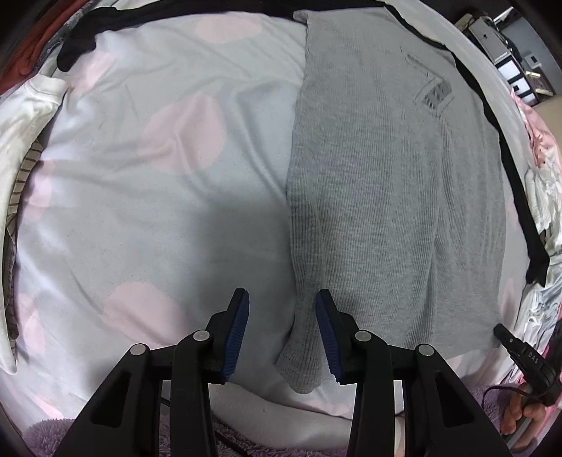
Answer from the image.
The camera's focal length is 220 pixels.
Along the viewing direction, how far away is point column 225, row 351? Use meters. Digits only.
0.069

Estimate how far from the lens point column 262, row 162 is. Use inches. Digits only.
6.3

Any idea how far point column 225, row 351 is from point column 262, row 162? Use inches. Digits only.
5.1

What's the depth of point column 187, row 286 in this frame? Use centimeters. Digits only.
13.8

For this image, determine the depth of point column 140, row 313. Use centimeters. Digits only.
12.5

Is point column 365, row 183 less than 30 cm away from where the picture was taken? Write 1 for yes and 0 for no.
1

